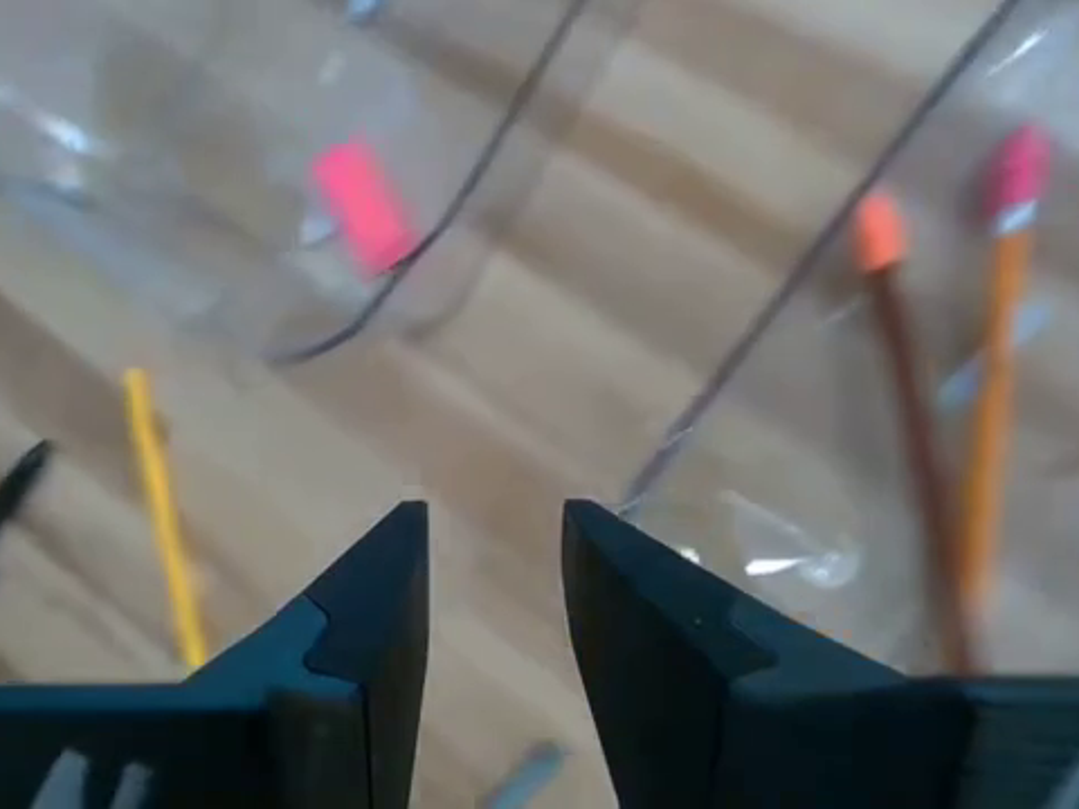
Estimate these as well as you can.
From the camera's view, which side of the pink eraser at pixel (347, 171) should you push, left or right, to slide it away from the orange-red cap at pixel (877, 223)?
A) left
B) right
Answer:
B
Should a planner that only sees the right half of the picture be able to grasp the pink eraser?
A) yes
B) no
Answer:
B
